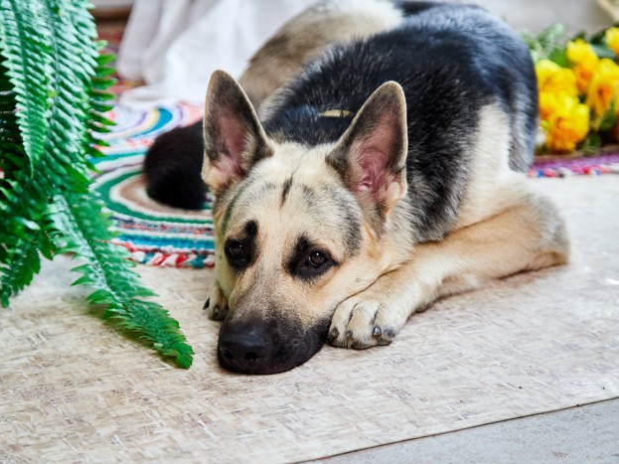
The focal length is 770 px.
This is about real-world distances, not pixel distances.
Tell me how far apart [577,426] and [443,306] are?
77 cm

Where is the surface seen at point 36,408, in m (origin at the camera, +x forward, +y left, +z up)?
(1.94, 0.69, -0.45)

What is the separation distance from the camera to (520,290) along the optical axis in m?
2.70

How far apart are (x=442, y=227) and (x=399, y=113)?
0.56 metres

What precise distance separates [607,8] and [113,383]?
210 inches

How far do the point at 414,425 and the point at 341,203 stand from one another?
740 millimetres

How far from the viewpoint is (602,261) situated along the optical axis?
9.51ft

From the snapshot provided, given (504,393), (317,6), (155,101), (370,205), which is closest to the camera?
(504,393)

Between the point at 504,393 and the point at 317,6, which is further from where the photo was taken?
the point at 317,6

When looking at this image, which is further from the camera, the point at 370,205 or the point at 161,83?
the point at 161,83

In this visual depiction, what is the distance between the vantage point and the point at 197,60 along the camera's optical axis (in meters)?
5.44

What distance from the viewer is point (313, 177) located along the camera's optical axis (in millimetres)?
2350

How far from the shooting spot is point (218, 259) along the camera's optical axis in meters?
2.48

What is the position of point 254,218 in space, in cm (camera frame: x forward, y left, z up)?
(225, 16, 4)

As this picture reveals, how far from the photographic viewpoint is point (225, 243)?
2.32m

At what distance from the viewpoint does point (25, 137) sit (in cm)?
220

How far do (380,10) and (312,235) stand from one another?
1.83 metres

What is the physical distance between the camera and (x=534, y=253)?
9.19 feet

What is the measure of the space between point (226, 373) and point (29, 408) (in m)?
0.52

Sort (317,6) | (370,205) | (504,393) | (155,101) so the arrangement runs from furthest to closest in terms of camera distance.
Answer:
(155,101) > (317,6) > (370,205) > (504,393)

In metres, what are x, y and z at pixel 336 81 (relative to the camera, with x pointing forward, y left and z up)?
(2.85, -0.10, 0.55)

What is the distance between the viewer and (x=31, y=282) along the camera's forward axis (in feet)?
8.59

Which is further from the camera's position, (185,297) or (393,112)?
(185,297)
